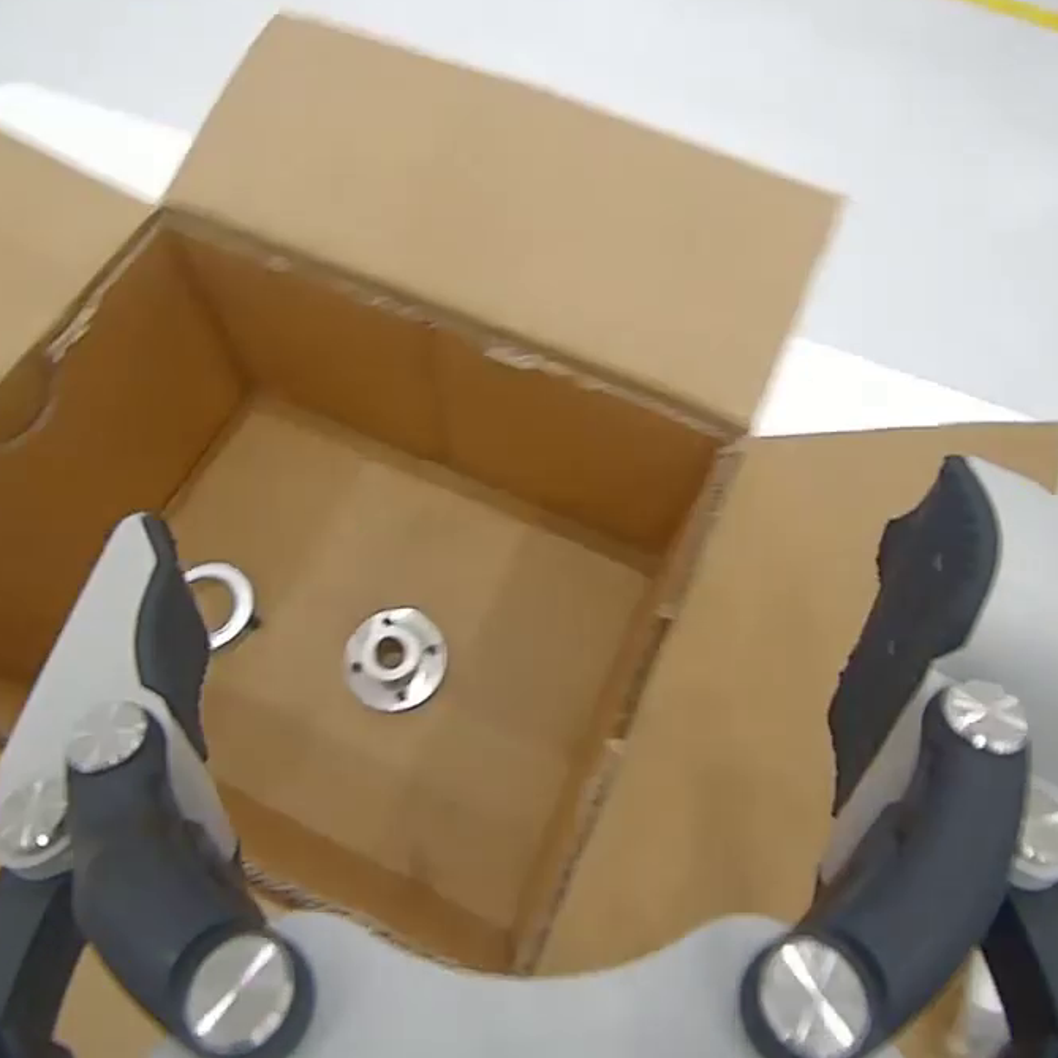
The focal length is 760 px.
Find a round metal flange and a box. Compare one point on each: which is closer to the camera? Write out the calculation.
Round metal flange: at (397, 655), depth: about 42.9 cm
Box: at (432, 336), depth: about 36.0 cm
Depths: 36.0 < 42.9
Answer: box
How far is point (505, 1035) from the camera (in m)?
0.056
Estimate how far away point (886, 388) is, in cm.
53.8
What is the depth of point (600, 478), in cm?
41.4
